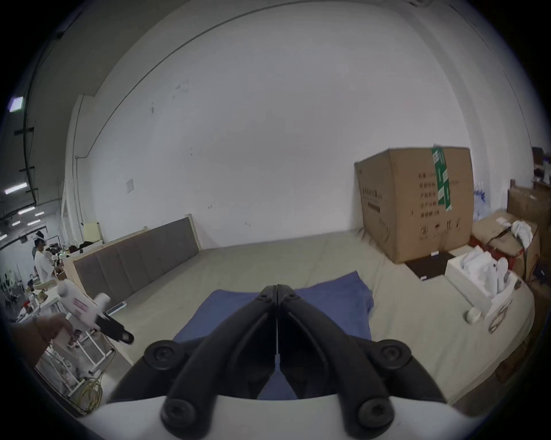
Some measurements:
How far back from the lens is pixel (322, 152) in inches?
About 43.4 inches.

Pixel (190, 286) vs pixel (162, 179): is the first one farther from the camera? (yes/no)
No.

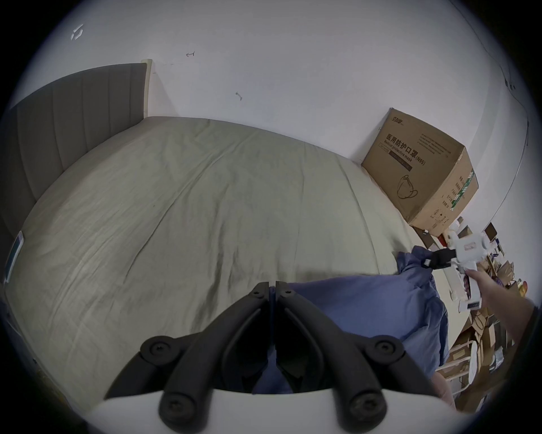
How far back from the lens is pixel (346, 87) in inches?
About 26.0 inches.

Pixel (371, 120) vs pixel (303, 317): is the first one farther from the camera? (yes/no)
Yes.

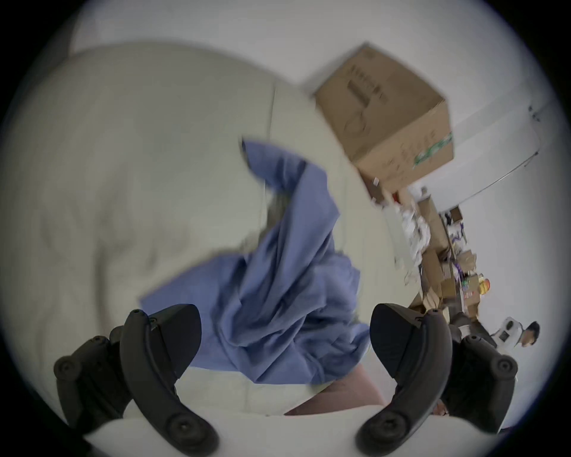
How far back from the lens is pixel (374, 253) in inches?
About 18.5 inches.

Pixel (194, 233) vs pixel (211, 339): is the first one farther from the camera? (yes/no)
Yes.

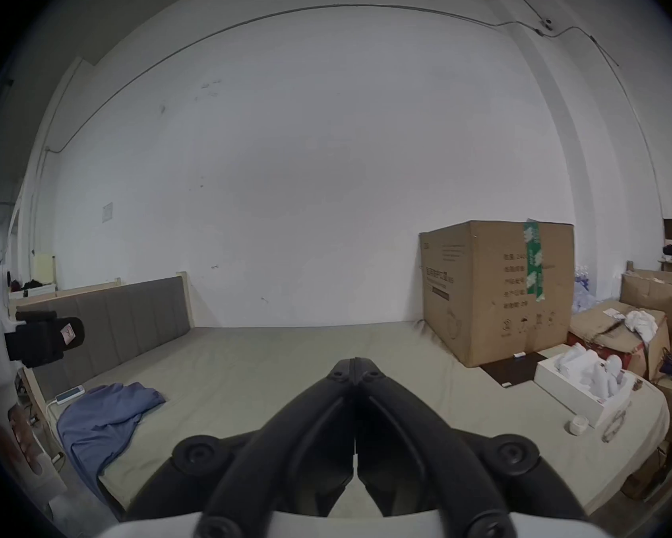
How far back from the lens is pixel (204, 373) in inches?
About 28.4 inches.

